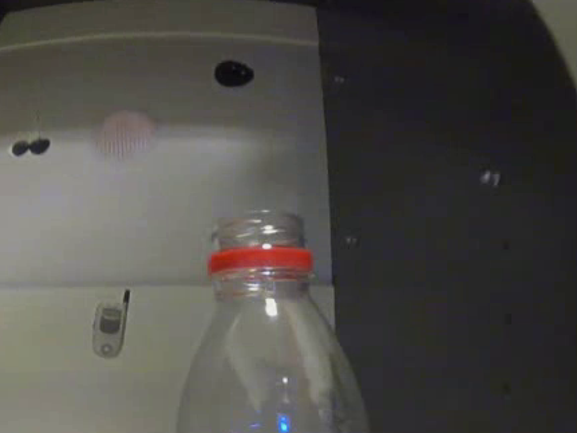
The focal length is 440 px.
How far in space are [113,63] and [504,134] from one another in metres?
0.374

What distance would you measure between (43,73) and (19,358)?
1.028ft

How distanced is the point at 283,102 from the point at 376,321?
0.265 m

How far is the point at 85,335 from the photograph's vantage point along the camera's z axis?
30.0 centimetres

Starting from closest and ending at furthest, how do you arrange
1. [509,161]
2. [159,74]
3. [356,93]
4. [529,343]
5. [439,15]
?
[529,343] → [509,161] → [439,15] → [356,93] → [159,74]

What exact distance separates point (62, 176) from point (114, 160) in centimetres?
4.9

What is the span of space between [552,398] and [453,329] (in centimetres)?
7.3

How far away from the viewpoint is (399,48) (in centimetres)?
25.3

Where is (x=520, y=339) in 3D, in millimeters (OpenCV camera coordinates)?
(87, 47, 137)

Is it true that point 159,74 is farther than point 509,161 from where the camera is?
Yes

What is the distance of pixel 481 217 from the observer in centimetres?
17.2

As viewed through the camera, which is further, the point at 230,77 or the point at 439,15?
the point at 230,77

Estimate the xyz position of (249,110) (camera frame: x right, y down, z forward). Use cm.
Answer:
(-3.6, -11.9, 40.7)

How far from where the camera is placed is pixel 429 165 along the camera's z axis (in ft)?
0.721

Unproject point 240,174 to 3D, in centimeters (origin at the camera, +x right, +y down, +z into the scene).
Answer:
(-4.2, -4.3, 38.2)

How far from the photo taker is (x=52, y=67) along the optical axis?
371 millimetres

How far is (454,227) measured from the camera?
0.193 metres

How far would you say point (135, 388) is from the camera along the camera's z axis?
0.979 ft

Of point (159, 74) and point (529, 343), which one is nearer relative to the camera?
point (529, 343)

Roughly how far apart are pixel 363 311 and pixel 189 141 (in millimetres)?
227

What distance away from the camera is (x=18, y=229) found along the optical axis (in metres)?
0.312

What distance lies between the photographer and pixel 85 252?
323mm

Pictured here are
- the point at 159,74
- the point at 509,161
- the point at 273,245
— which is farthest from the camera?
the point at 159,74
